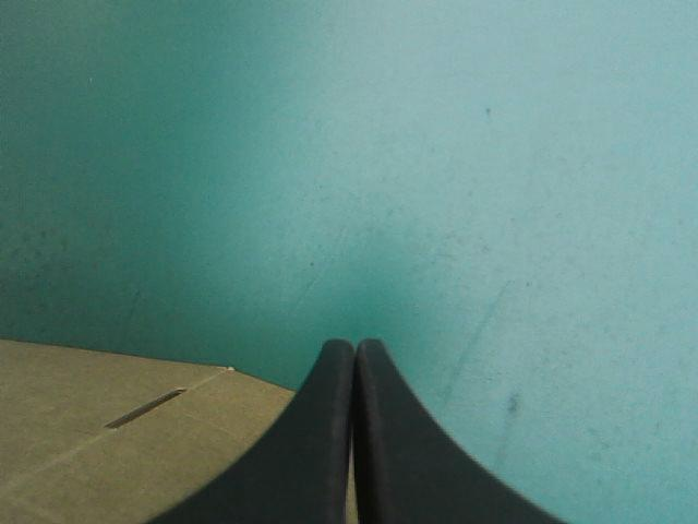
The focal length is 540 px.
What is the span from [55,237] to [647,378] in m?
0.30

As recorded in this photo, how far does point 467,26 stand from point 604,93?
0.244 feet

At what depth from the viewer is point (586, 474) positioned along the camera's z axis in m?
0.26

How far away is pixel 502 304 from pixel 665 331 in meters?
0.08

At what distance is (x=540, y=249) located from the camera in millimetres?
262

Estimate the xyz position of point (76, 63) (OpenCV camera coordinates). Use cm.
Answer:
(-13.8, -8.8, 27.8)

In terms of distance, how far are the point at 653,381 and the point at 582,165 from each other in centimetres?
10.8

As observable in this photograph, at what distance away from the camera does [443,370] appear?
0.26m

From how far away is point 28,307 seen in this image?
273 mm

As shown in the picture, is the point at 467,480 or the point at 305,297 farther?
the point at 305,297

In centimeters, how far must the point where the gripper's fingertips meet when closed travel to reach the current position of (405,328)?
14.4

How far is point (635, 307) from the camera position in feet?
0.85

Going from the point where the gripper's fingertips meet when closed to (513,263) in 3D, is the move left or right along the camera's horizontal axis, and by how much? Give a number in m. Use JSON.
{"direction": "right", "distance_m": 0.079}

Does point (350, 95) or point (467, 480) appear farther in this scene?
point (350, 95)

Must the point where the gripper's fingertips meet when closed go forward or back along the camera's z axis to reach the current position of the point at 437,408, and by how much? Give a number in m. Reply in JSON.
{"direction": "forward", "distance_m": 0.139}

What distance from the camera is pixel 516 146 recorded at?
0.27 metres

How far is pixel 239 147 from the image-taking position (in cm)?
27.2

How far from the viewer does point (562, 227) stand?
10.34 inches

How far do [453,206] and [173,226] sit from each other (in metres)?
0.14

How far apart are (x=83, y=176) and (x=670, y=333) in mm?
297

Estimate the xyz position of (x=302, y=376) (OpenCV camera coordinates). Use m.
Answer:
(-0.022, 0.068, 0.265)

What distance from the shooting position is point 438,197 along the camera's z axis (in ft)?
0.87

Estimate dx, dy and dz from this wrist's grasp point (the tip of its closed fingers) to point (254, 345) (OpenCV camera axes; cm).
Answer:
(-4.7, 2.2, 14.4)

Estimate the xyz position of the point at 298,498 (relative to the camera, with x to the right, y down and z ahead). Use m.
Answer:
(-0.006, 0.031, 0.064)
